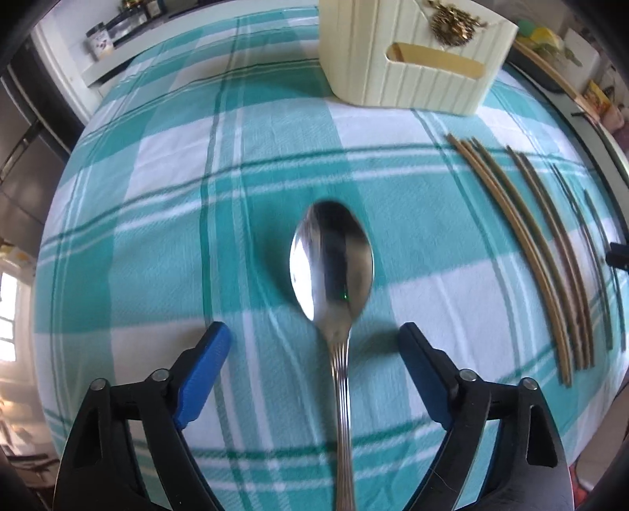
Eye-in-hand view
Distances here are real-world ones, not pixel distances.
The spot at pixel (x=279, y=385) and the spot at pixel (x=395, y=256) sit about 9 centimeters from each other.
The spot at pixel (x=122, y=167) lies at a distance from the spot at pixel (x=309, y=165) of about 18 centimeters.
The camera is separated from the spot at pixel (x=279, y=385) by 11 centimeters.
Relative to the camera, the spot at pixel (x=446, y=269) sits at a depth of 13 centimeters.
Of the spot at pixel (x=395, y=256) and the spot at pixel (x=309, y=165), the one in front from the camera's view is the spot at pixel (x=395, y=256).
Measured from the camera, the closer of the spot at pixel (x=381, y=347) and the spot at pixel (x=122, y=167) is the spot at pixel (x=381, y=347).
